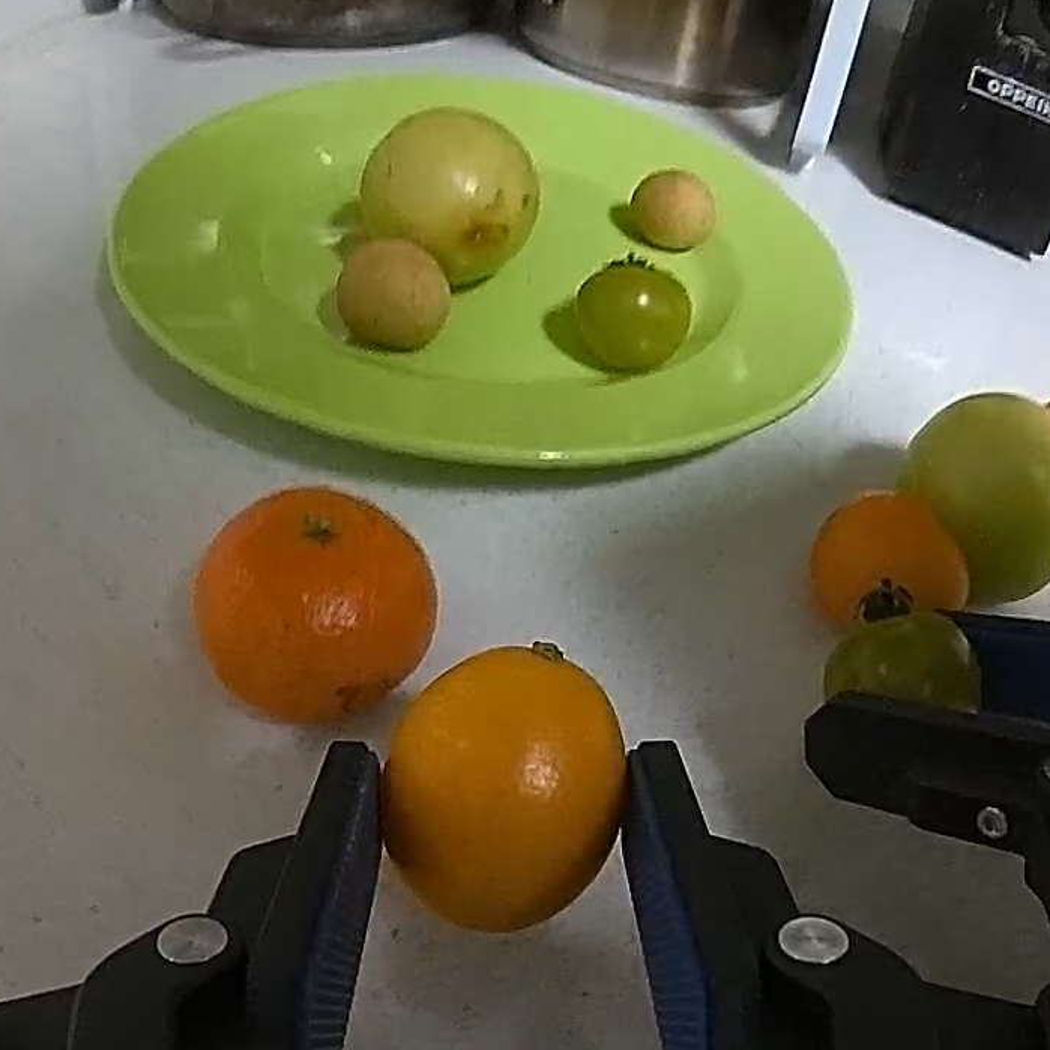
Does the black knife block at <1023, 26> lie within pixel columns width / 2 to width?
Yes
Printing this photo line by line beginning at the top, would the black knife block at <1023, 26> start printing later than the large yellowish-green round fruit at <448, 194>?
No
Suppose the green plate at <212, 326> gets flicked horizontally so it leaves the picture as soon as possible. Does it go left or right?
Left
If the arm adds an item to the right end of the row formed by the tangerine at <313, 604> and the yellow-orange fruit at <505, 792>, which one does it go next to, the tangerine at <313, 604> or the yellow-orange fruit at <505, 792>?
The yellow-orange fruit
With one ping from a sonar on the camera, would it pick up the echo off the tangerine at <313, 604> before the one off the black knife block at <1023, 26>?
Yes
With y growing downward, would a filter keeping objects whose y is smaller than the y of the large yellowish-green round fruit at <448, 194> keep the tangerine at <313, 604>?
No
